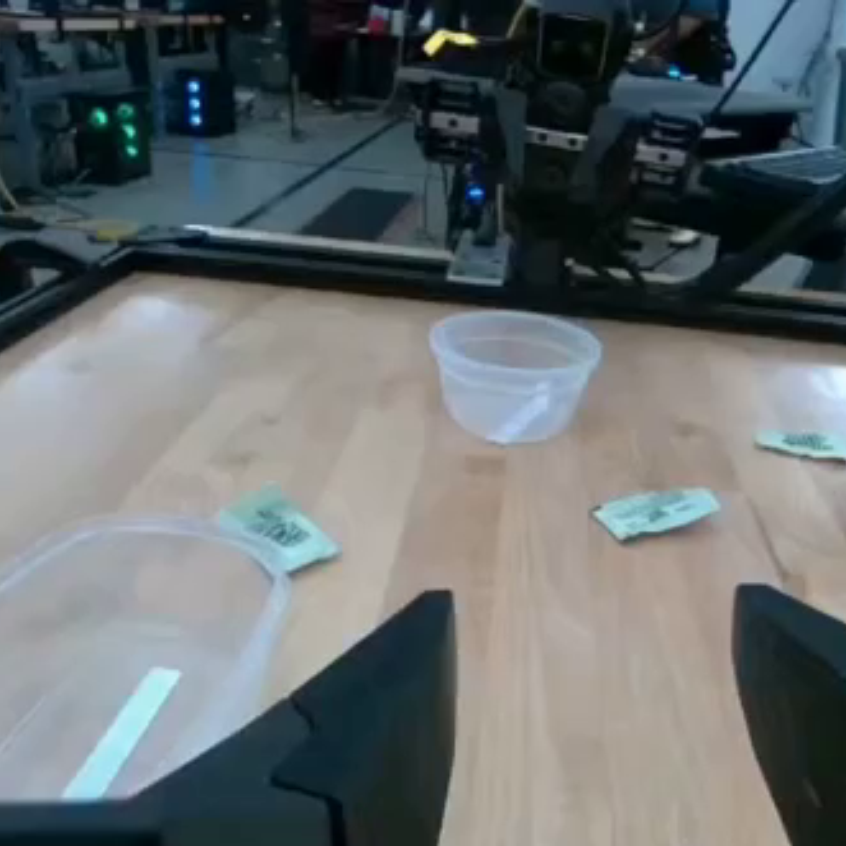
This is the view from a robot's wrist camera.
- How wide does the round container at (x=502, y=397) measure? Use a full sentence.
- The true width of the round container at (x=502, y=397) is 9 cm.
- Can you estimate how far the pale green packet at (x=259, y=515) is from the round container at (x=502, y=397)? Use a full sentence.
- The Euclidean distance from the round container at (x=502, y=397) to the pale green packet at (x=259, y=515) measures 16 cm.
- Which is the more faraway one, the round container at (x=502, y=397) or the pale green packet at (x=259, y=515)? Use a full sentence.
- For the round container at (x=502, y=397) versus the pale green packet at (x=259, y=515), the deeper object is the round container.
